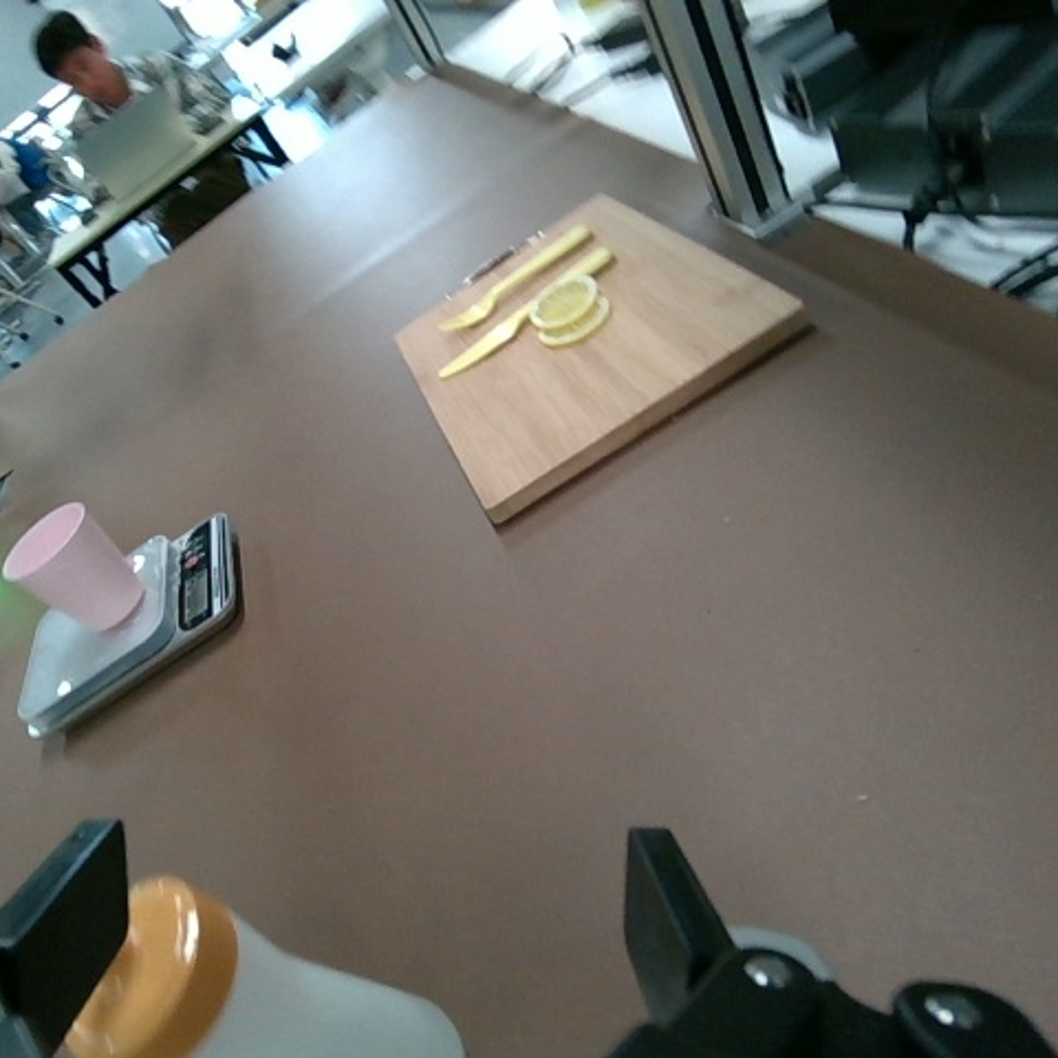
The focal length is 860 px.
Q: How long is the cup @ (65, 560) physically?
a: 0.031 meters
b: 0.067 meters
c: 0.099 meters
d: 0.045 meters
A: c
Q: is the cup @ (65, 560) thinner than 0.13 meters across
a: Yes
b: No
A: a
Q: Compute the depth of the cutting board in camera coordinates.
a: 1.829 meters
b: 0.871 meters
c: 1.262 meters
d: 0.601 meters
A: d
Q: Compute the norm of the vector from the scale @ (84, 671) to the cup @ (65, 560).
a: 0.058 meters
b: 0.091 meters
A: b
